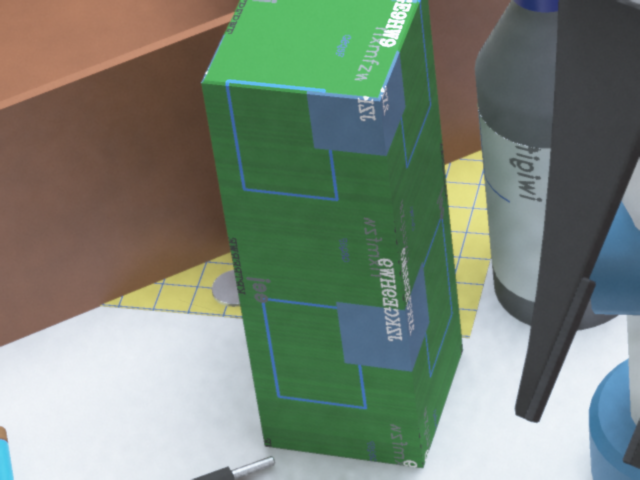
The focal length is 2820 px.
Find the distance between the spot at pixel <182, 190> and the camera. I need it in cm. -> 117.2 cm
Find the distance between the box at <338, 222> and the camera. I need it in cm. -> 102.1 cm
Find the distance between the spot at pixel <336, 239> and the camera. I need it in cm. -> 102.8 cm
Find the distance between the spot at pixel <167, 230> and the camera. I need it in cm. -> 118.1 cm
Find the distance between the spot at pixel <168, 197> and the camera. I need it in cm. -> 117.1 cm
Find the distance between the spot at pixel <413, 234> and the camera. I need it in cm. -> 104.3 cm
